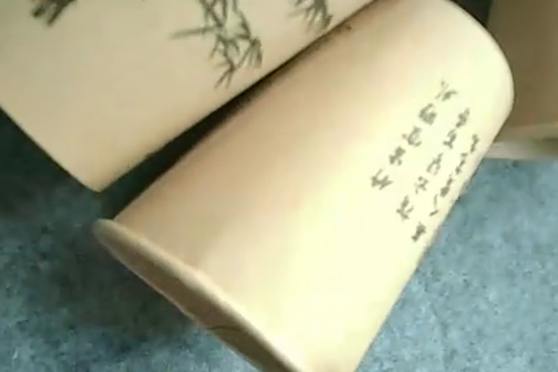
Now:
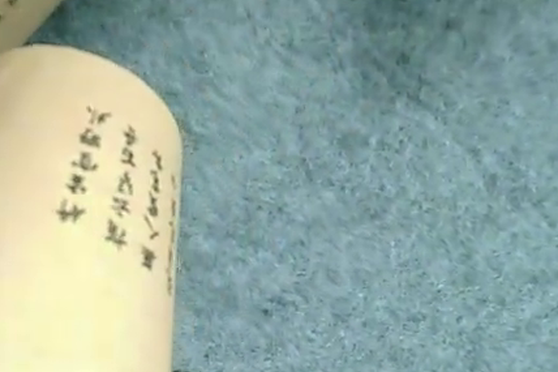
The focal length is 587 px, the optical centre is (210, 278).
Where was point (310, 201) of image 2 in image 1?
hidden
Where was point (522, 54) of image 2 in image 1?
[511, 242]
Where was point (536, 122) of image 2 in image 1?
[500, 308]
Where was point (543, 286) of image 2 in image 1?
out of view
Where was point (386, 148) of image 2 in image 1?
hidden
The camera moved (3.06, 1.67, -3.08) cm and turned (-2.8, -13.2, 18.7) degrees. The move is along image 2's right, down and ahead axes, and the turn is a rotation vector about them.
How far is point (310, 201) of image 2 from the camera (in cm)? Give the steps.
In image 1: hidden, so can't triangulate
Depth by eye ≈ 21.5 cm
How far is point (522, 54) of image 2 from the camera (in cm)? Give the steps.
In image 1: (511, 242)
Lens distortion: small
With the camera's turn undone = (511, 242) rotated by (2.8, 13.2, -18.7) degrees = (670, 70)
Shift in x = 670 - 522 = 148 px
Pixels from centre = 670 - 210 = 460 px
Depth = (focal length · move right - pixels from centre · move ahead) / shift = (587 · 3.06 - 460 · (-3.08)) / 148 = (1796.22 - (-1416.8)) / 148 = 3213.02 / 148 = 21.7 cm
